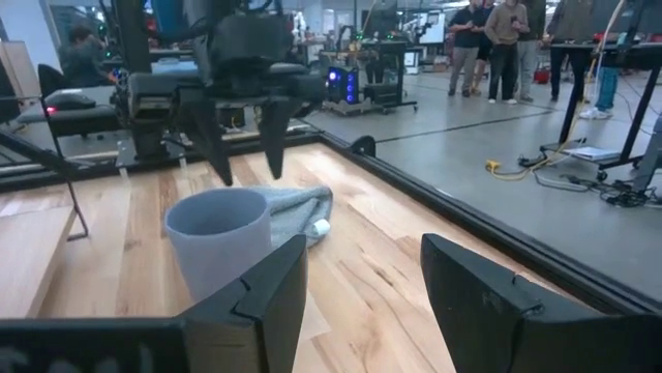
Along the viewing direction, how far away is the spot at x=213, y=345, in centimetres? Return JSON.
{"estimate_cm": 4.3}
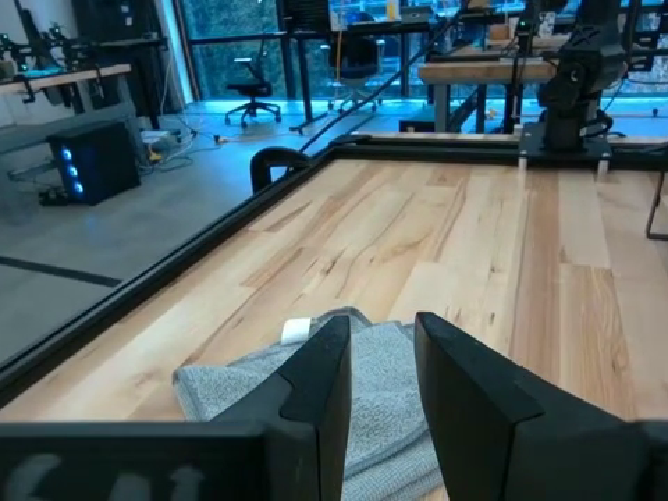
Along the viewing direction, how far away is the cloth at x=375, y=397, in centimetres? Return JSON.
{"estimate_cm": 26.7}
